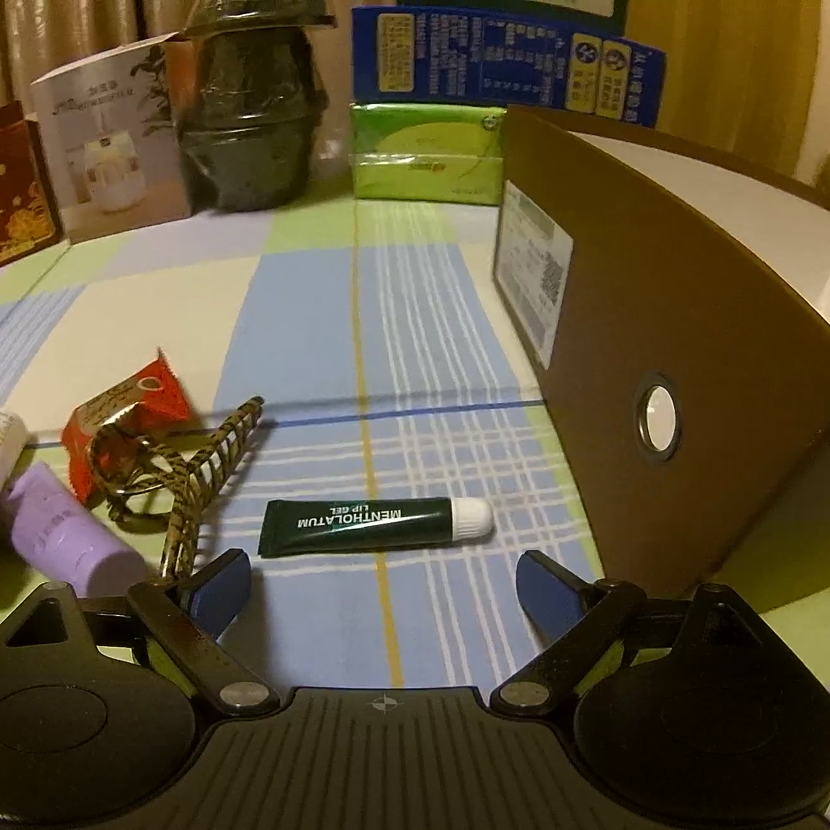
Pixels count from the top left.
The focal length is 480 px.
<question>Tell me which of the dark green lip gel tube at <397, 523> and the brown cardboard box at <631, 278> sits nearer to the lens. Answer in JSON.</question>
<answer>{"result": "brown cardboard box"}</answer>
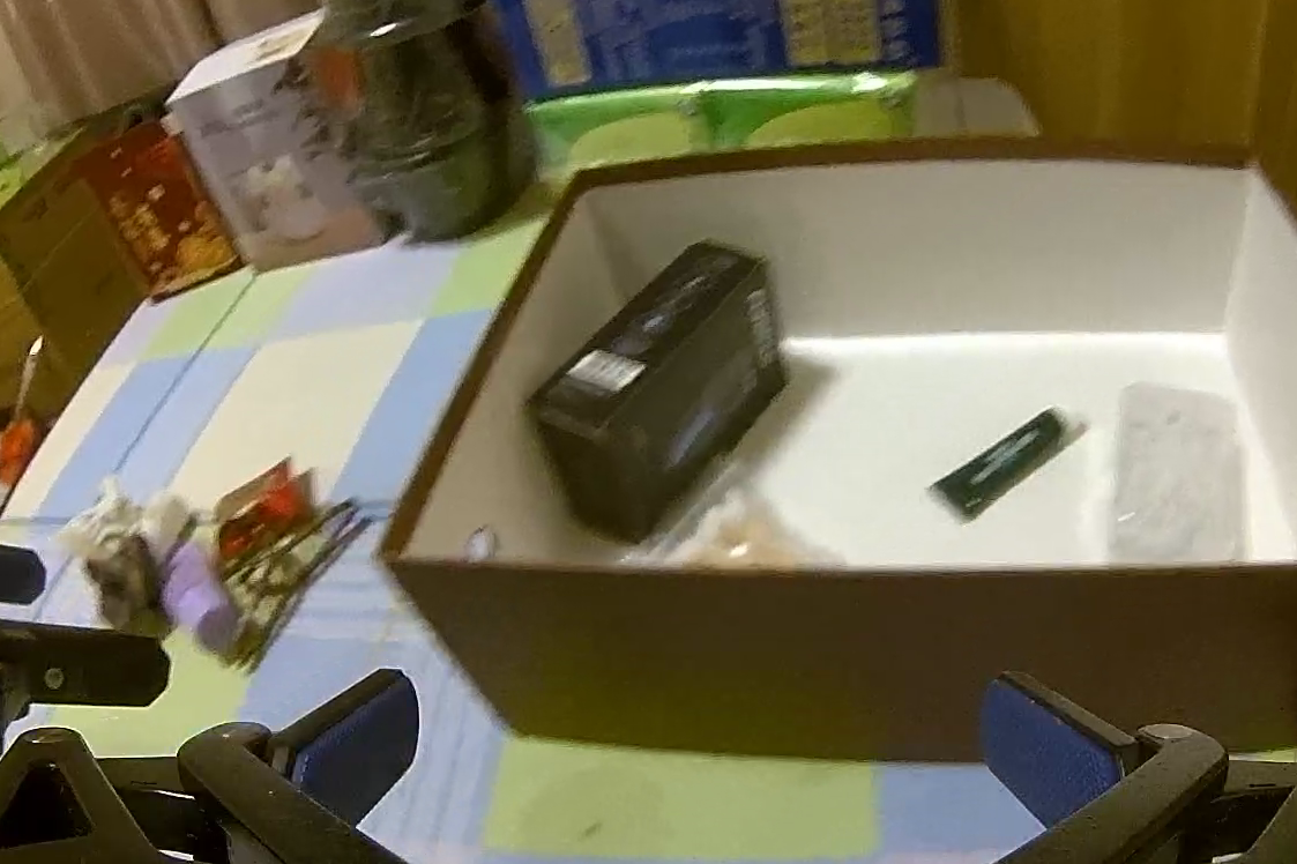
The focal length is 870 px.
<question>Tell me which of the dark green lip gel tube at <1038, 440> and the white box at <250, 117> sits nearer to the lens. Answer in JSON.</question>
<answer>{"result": "dark green lip gel tube"}</answer>
